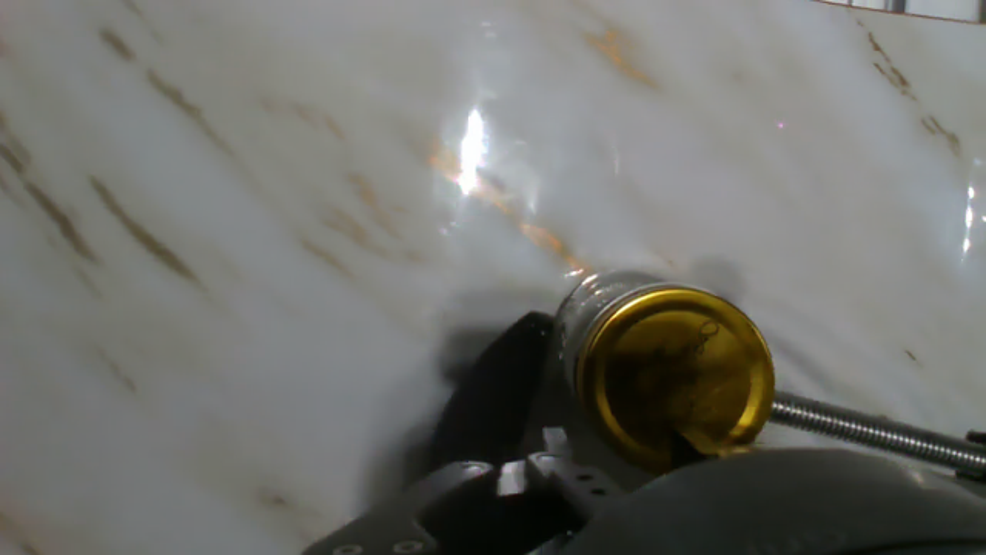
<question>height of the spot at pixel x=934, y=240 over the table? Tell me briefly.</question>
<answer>It's 0 mm up.</answer>
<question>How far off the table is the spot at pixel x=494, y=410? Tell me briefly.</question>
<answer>Its height is 18 mm.</answer>
